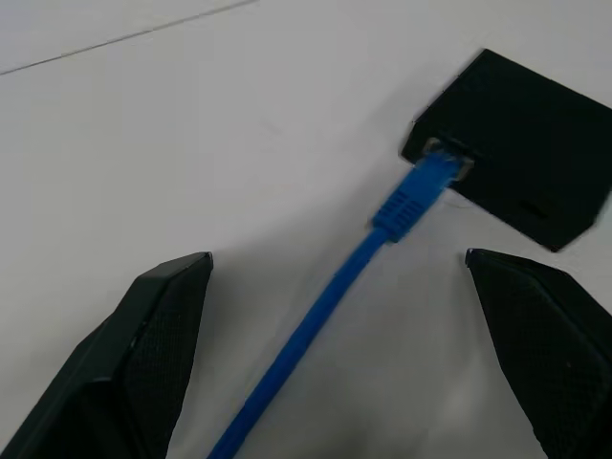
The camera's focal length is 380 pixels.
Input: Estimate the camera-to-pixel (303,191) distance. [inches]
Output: 4.8
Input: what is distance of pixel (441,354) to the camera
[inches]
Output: 3.9
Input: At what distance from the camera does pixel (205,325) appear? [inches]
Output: 4.0
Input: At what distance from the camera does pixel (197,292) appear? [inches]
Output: 3.4
